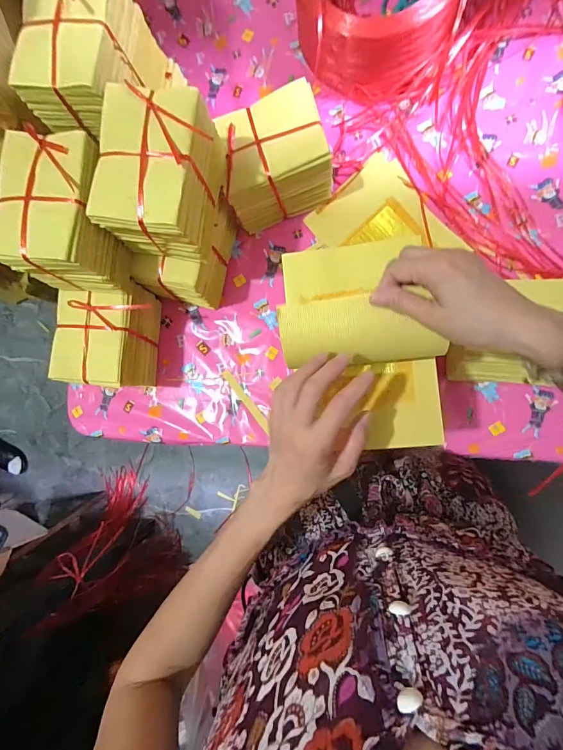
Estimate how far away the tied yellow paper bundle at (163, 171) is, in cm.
47.5
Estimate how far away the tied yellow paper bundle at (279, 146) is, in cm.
58.2
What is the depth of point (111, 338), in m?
0.560
